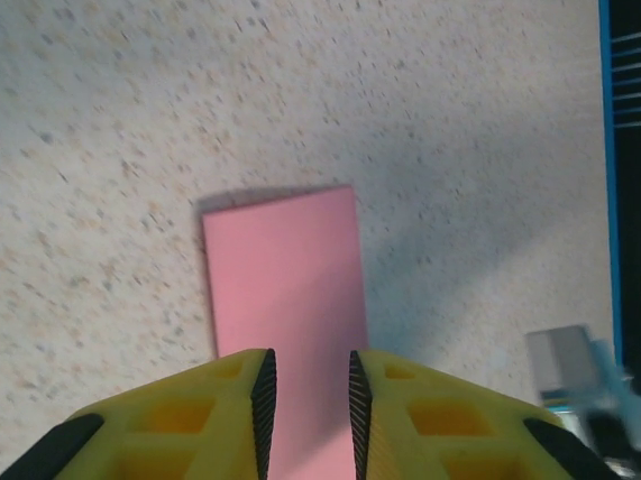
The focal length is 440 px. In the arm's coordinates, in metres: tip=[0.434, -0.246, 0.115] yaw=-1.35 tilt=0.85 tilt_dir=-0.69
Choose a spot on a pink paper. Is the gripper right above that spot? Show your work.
Pink paper: pixel (285, 258)
Where the gripper would land: (136, 299)
Error right in the picture: about 0.073 m
Error up in the picture: about 0.011 m
Picture right, in the arm's axes = (cos(yaw), sin(yaw)) = (cos(-1.35), sin(-1.35)) = (0.219, -0.976)
Picture up, in the arm's axes = (-sin(yaw), cos(yaw)) = (0.976, 0.219)
Move = error right * picture right + error up * picture up = 0.073 * (0.219, -0.976) + 0.011 * (0.976, 0.219) = (0.027, -0.069) m
Target = tip + move = (0.434, -0.246) + (0.027, -0.069) = (0.461, -0.315) m
Distance to move = sqrt(0.027^2 + (-0.069)^2) = 0.074 m
Lined up (within 0.02 m)? 0.074 >= 0.02, so no
